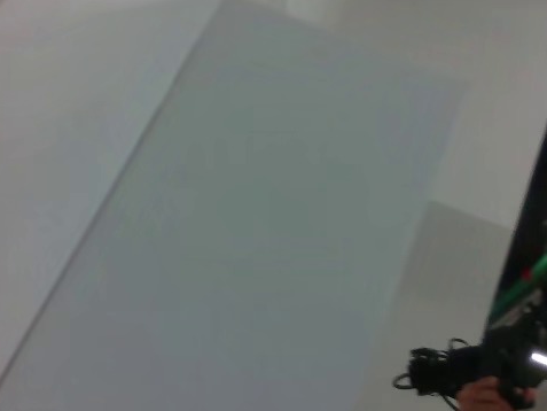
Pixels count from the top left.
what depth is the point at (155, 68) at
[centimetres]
88.2 centimetres
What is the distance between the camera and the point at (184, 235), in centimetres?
86.1 centimetres
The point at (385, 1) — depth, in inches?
87.3 inches
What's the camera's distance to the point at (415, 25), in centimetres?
218.1 centimetres
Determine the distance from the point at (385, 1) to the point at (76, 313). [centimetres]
170.1 centimetres
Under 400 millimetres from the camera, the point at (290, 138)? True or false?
False
